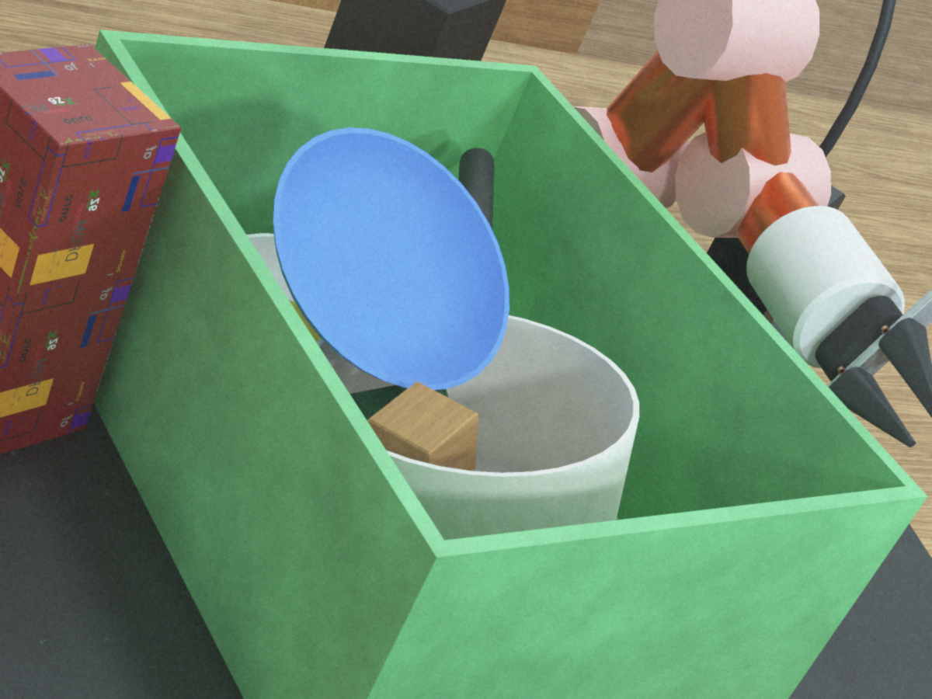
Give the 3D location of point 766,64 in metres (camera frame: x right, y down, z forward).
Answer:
(0.180, -0.171, 1.034)

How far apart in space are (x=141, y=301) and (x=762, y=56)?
0.395 meters

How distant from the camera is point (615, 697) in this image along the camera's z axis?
847 mm

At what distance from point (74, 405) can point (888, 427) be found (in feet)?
1.457

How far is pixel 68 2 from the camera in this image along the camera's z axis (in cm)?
131.8

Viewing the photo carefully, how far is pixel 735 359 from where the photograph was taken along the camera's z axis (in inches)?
37.83

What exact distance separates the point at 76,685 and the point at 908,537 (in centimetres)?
59.5

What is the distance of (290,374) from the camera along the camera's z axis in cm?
78.0

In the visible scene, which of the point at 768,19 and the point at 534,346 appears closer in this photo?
the point at 534,346

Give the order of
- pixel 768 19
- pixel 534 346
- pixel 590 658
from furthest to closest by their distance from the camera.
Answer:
1. pixel 768 19
2. pixel 534 346
3. pixel 590 658

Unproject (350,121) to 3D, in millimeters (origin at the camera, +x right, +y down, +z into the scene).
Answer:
(-70, -139, 1054)

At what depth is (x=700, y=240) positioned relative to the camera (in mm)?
1392

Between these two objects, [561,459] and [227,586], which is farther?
[561,459]

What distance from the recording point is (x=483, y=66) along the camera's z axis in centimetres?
108.0

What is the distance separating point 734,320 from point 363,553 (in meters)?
0.314

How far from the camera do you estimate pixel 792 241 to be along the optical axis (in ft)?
3.351

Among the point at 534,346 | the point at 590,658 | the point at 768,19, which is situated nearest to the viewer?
the point at 590,658

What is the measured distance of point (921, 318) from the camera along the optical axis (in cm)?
97.4

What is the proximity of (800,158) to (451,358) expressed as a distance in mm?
314

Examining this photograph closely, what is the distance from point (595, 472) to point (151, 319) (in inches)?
9.72

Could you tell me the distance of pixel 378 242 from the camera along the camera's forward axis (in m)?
0.927

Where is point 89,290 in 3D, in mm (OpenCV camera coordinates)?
(-188, -30, 861)
